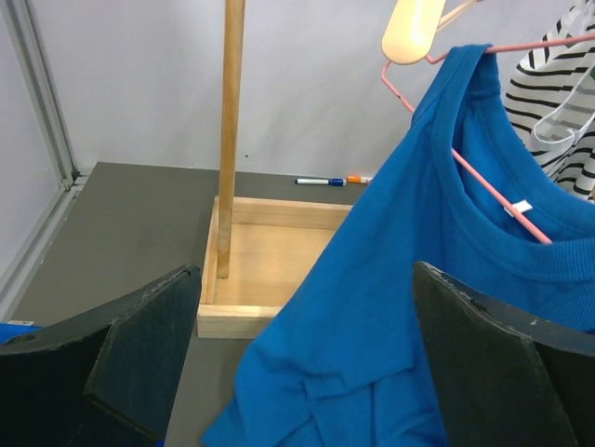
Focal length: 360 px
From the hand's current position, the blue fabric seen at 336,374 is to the right.
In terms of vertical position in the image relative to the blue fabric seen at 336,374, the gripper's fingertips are further up.
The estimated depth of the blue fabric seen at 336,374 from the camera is 0.371 meters.
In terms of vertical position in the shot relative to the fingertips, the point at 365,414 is further down.
